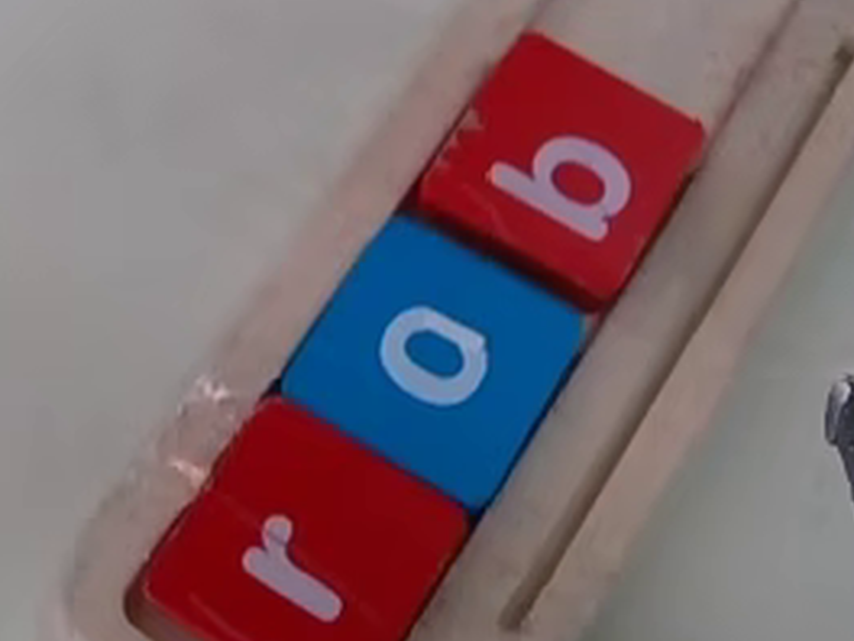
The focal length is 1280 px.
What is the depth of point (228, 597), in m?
0.156
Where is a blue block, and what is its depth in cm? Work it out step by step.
Location: (435, 357)
Opposite edges: (335, 298), (539, 418)
Apparent size = sqrt((539 - 335)**2 + (418 - 298)**2) = 237 px
Physical size ~ 3.1 cm
Depth = focal length * physical size / apparent size = 1280 * 3.1 / 237 = 16.7 cm
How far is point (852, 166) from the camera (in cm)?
18.9
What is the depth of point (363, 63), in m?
0.190
